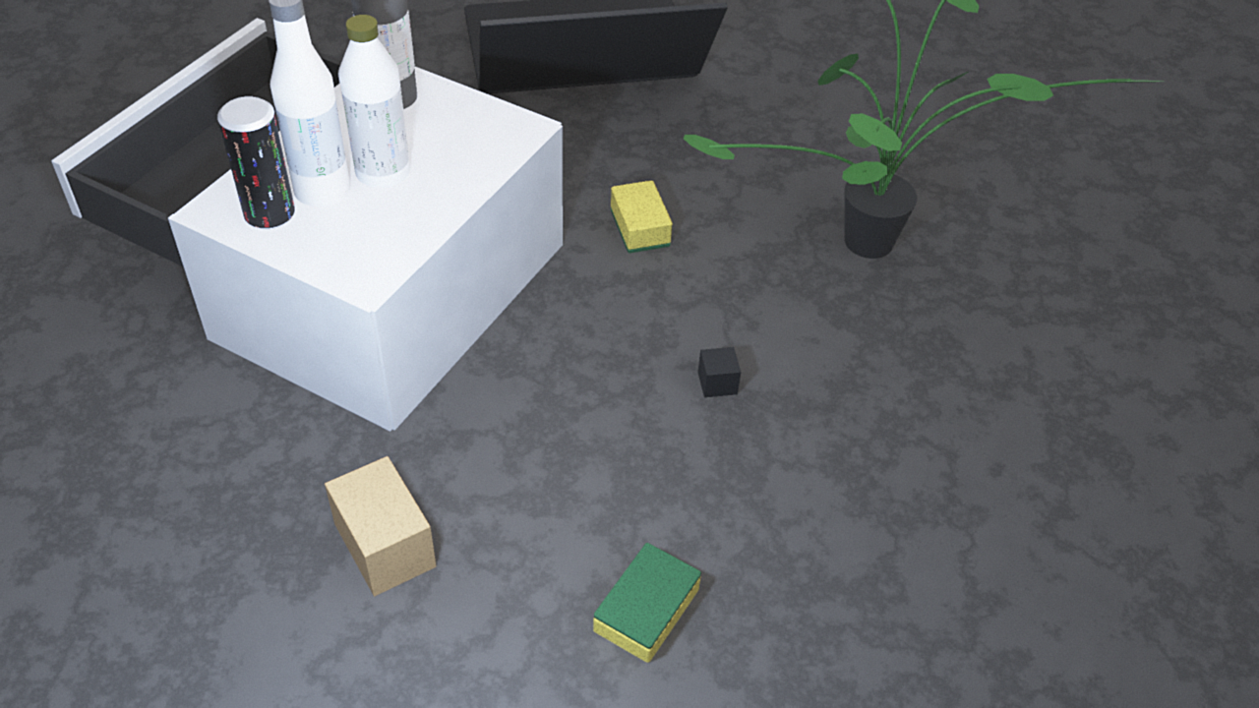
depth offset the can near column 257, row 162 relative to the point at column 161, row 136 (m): -0.25
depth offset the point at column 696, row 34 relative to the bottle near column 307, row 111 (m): 0.46
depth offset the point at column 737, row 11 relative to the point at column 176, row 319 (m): 0.48
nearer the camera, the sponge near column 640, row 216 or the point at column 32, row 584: point at column 32, row 584
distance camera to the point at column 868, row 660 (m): 1.16
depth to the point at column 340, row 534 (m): 1.23
